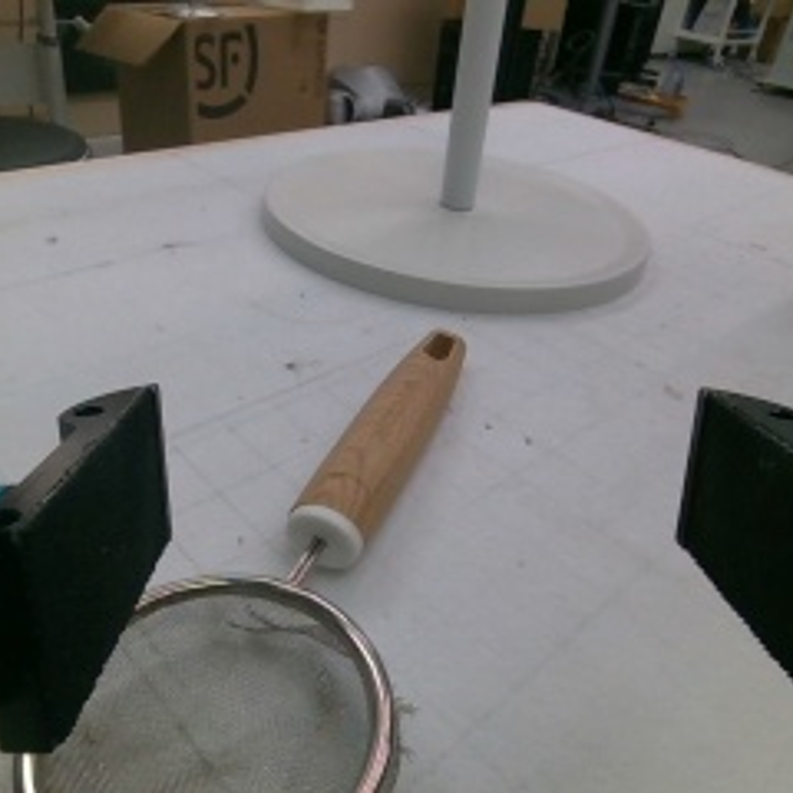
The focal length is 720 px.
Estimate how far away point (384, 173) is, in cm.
43.5
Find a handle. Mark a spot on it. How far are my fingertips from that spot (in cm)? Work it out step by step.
Where the fingertips would meet: pixel (418, 443), depth: about 11.4 cm
Handle: pixel (348, 493), depth: about 18.7 cm
Ahead = object depth - fingertip depth = 18.7 - 11.4 = 7.3 cm
Right of the fingertips: about -1.2 cm
Down from the fingertips: about 1.8 cm
Distance = sqrt(ahead^2 + right^2 + down^2) = sqrt(7.3^2 + (-1.2)^2 + 1.8^2) = 7.6 cm
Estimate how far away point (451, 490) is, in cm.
22.2
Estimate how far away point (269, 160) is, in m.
0.476
